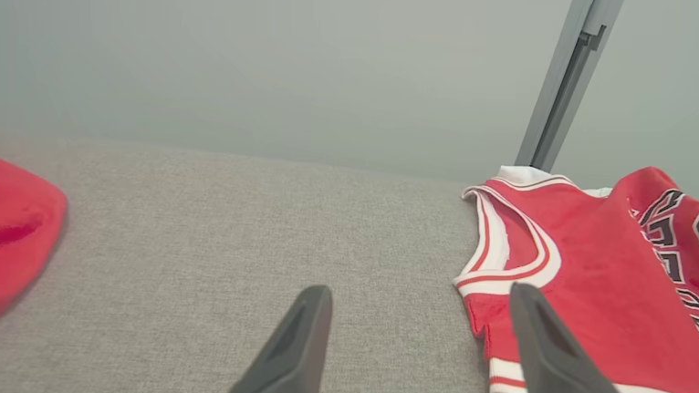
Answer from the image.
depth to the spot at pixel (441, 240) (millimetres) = 302
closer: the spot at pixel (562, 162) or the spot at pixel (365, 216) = spot at pixel (365, 216)
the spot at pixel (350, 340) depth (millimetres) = 212
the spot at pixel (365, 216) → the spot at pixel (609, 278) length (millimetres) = 169
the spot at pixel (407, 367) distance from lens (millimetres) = 199
